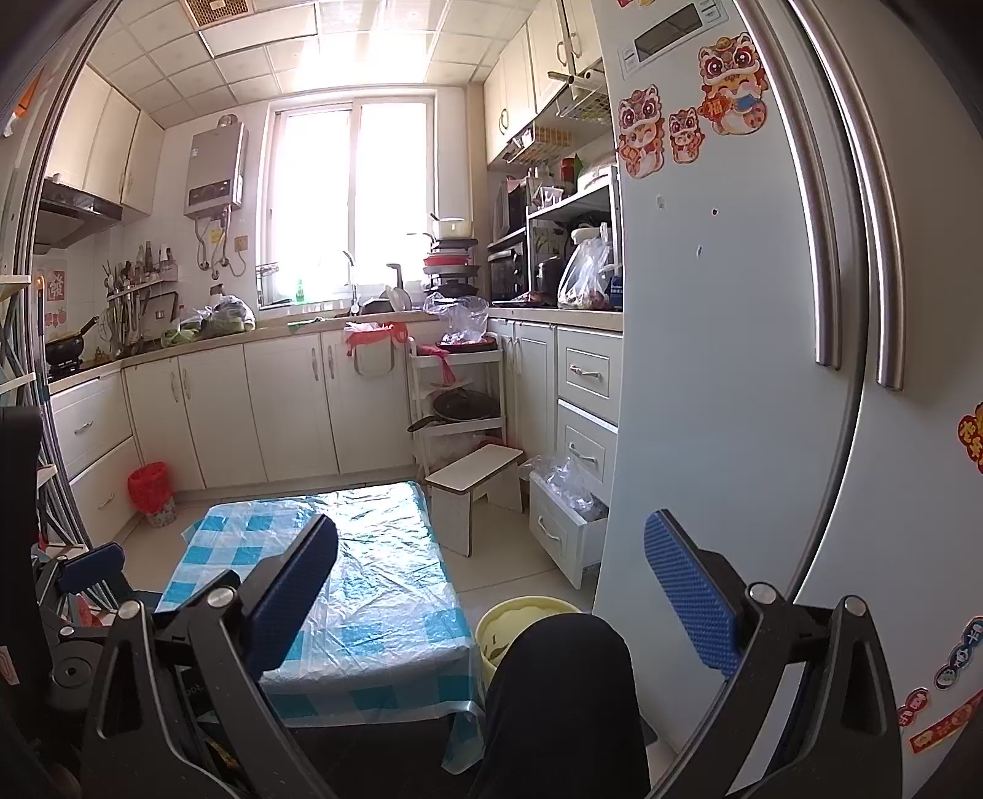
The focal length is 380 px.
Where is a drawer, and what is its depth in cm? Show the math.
Location: (588, 356)
Endpoints: (586, 409), (590, 331)
Apparent size = sqrt((590 - 586)^2 + (409 - 331)^2) = 78 px
Actual size: about 20.4 cm
Distance = focal length * actual size / apparent size = 380 * 20.4 / 78 = 99.4 cm
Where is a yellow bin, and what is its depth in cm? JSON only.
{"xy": [510, 617], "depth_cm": 68.6}
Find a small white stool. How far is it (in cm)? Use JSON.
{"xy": [489, 470], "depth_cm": 128.4}
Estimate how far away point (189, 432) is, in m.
1.38
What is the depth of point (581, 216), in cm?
139.5
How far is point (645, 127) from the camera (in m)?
0.40
